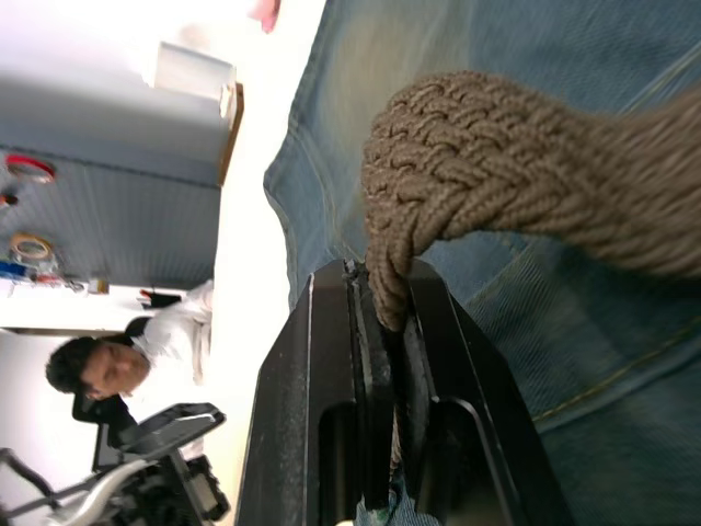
Operator: What's the camera depth reading for the spot at pixel (432, 150)? Measure in centimeters. Just the number.
Robot: 7
Operator: distance camera the woven strap at (525, 182)
Measure in centimeters. Just the number.
Robot: 6
